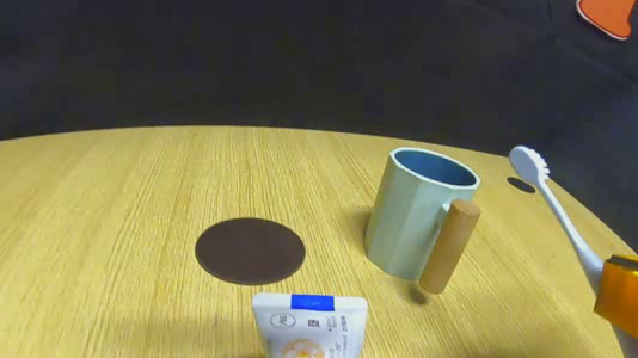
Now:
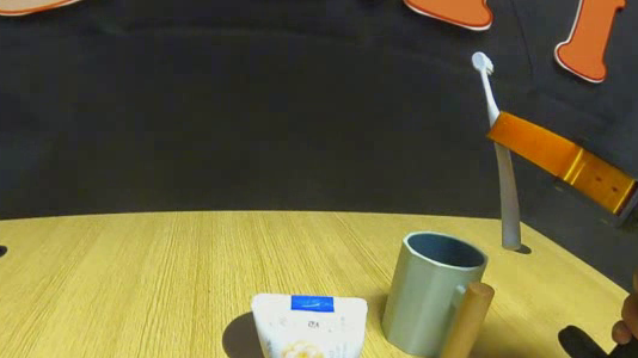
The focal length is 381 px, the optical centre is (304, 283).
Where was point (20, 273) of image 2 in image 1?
[8, 189]
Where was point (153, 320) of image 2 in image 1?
[128, 228]
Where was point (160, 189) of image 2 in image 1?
[153, 105]
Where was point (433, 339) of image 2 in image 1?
[412, 259]
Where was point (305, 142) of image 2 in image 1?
[304, 62]
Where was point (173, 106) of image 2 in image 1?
[169, 25]
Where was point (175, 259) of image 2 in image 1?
[159, 172]
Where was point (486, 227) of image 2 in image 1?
[489, 164]
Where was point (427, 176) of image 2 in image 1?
[430, 105]
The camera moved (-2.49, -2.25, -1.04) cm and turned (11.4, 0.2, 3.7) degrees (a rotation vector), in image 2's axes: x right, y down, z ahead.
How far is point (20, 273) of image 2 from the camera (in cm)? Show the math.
Same point in image 1: (8, 189)
Lens distortion: too large to triangulate
Depth ≈ 40.1 cm
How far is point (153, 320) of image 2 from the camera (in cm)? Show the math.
Same point in image 1: (128, 228)
Lens distortion: too large to triangulate
Depth ≈ 35.8 cm
